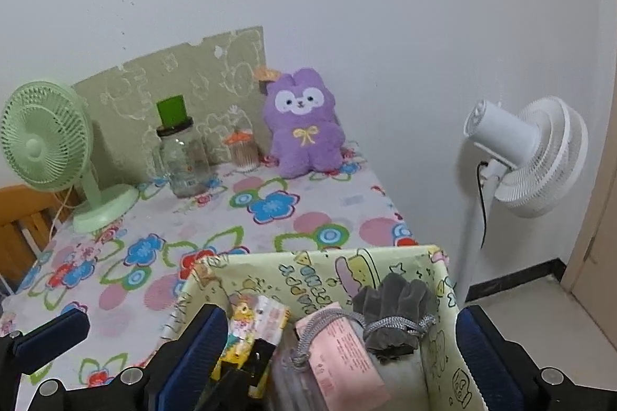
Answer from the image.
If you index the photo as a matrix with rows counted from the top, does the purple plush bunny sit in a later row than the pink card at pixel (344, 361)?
No.
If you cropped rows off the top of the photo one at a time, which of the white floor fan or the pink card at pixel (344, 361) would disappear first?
The white floor fan.
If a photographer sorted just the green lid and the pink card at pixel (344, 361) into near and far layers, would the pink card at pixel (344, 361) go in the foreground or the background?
The foreground.
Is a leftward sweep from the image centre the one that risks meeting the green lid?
Yes.
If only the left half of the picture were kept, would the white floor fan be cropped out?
Yes.
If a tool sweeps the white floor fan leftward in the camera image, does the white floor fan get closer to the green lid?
Yes.
